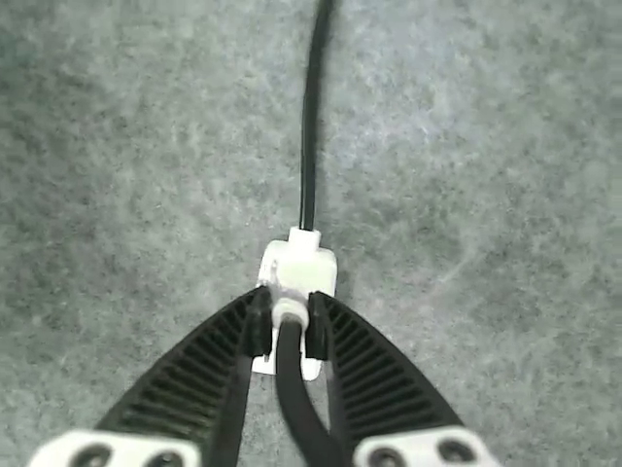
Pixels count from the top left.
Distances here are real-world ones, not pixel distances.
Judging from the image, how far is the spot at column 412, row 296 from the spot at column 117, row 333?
Looks like 12 centimetres.
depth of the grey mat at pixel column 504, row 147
It's about 17 centimetres away.
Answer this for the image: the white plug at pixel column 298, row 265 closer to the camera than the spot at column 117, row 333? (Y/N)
Y.
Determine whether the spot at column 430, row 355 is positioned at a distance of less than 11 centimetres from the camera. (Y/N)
N.
